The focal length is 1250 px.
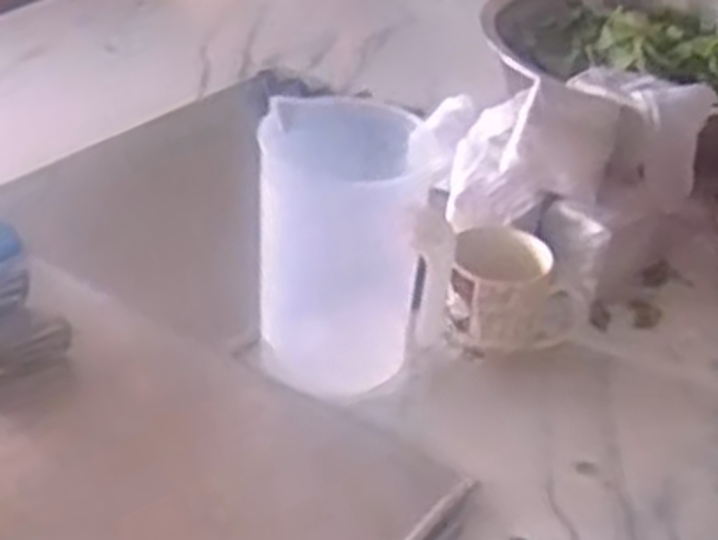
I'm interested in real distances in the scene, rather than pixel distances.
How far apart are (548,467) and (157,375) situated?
0.315m

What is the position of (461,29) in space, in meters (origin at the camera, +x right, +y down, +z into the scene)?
(0.131, -0.307, 1.571)

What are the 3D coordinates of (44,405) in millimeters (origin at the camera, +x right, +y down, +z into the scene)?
(-240, 104, 976)

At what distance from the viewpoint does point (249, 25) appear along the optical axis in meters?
1.581

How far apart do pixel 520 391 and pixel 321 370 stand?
16.4cm

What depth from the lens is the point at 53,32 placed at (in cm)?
155.2

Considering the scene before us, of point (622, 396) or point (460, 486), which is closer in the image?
point (460, 486)

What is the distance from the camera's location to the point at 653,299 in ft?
3.680

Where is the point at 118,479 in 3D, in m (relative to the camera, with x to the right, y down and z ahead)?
(-0.173, 0.151, 0.918)

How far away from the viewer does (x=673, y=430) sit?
3.197 feet

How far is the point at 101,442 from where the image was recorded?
94.8cm

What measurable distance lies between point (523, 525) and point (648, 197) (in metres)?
0.358

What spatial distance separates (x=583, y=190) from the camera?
3.492 feet

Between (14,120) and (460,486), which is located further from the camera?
(14,120)

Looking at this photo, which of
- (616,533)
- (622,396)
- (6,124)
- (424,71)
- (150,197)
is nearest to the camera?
(616,533)

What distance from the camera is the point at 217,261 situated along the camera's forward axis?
1089 millimetres

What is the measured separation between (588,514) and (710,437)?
137mm

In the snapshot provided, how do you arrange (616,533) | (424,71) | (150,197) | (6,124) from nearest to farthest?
(616,533)
(150,197)
(6,124)
(424,71)

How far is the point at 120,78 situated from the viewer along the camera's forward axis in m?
1.436

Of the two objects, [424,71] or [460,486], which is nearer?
[460,486]

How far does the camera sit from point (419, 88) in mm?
1467

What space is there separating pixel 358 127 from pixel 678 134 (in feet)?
1.045

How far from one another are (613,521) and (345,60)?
31.70 inches
